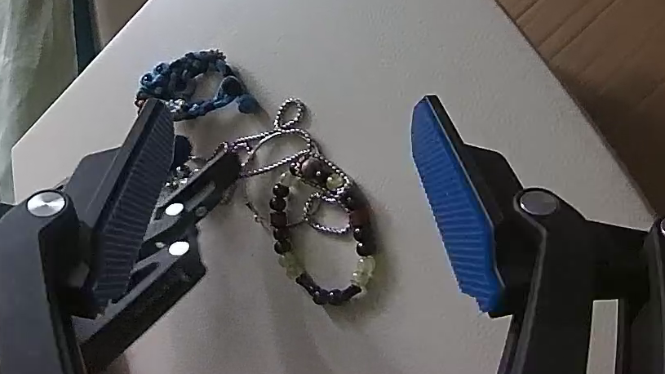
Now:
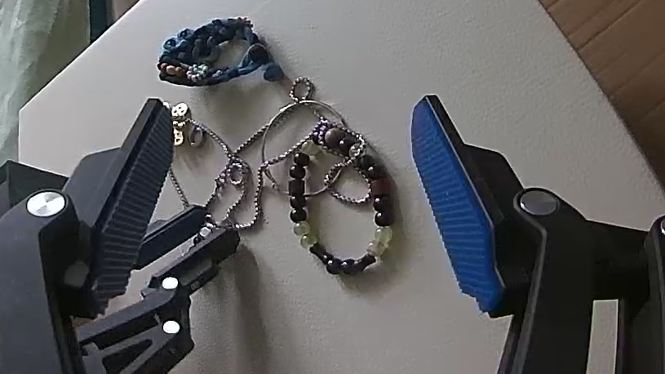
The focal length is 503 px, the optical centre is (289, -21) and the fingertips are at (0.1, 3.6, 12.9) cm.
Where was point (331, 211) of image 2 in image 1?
[313, 242]
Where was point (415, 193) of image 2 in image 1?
[397, 218]
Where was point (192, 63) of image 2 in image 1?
[169, 98]
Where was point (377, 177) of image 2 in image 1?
[355, 207]
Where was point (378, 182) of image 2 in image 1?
[357, 212]
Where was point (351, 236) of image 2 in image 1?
[334, 266]
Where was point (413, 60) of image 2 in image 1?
[372, 80]
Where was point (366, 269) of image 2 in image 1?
[352, 298]
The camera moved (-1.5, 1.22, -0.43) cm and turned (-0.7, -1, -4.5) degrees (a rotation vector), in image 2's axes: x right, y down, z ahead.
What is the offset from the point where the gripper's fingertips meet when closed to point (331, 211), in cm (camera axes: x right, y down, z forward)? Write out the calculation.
Same point in image 1: (313, 242)
Lens distortion: too large to triangulate
Depth by eye ≈ 22.4 cm
Right of the camera ≈ 2.0 cm
Down from the camera ≈ 11.2 cm
Offset = (right, down, depth) − fingertips = (2.0, 11.2, 22.4) − (0.1, 3.6, 12.9) = (1.9, 7.6, 9.5) cm
If I closed now, would that point be between the fingertips? no
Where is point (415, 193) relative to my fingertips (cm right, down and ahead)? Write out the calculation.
Same point in image 1: (397, 218)
Lens distortion: too large to triangulate
Depth by eye ≈ 20.3 cm
Right of the camera ≈ 5.6 cm
Down from the camera ≈ 9.5 cm
Offset = (right, down, depth) − fingertips = (5.6, 9.5, 20.3) − (0.1, 3.6, 12.9) = (5.5, 5.9, 7.4) cm
If I closed now, would that point be between the fingertips? no
